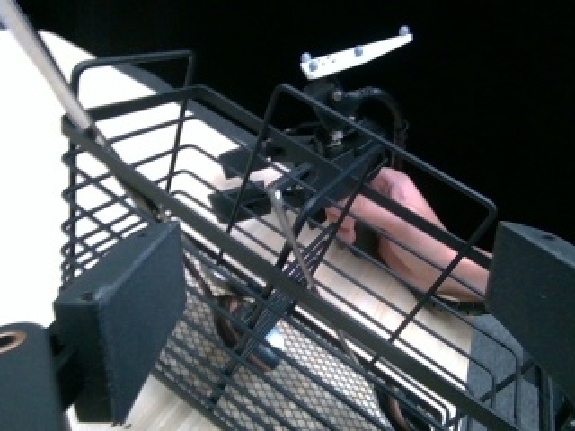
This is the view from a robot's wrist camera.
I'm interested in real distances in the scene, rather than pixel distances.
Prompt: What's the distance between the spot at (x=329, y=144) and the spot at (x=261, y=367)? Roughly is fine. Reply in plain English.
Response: Taking depth into account, the spot at (x=329, y=144) and the spot at (x=261, y=367) are 156 mm apart.

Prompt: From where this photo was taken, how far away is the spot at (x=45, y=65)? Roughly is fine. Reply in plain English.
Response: The depth of the spot at (x=45, y=65) is 119 mm.

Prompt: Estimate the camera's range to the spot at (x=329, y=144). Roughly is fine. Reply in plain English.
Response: The z-distance from the camera to the spot at (x=329, y=144) is 279 mm.

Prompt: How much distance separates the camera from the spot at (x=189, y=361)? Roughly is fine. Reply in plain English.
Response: Relative to the camera, the spot at (x=189, y=361) sits at a depth of 222 mm.

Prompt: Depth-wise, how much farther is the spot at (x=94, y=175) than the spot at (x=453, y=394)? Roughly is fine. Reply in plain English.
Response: The front-to-back separation from the spot at (x=453, y=394) back to the spot at (x=94, y=175) is 217 mm.

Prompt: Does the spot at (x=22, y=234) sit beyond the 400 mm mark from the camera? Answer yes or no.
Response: No.

